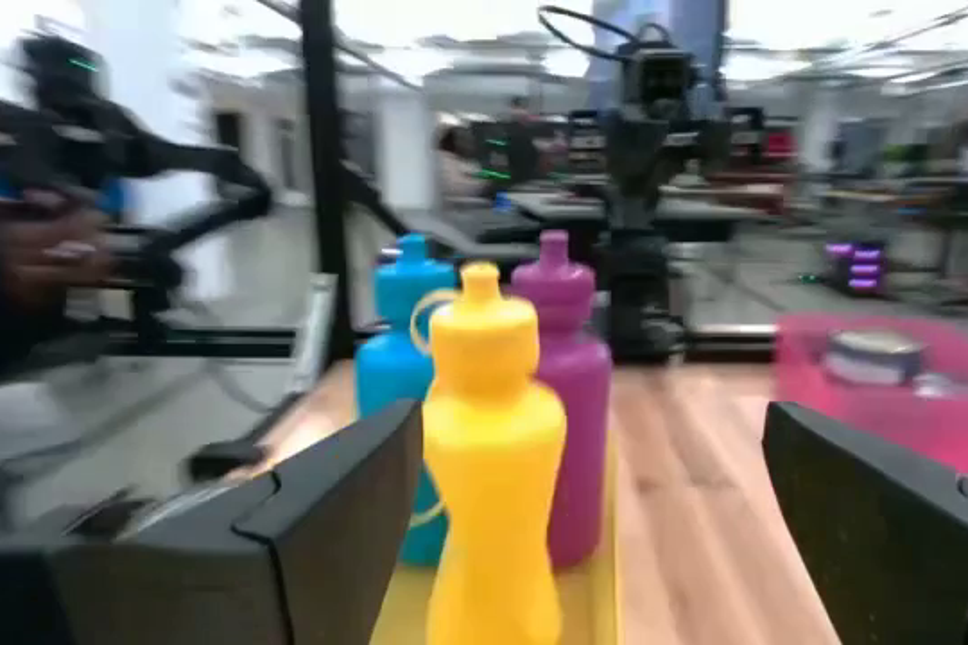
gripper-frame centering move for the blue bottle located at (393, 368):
left: 9 centimeters / down: 8 centimeters
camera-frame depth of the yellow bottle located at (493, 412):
24 centimeters
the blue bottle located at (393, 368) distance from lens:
33 centimeters
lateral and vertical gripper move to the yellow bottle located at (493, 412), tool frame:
left: 3 centimeters / down: 6 centimeters
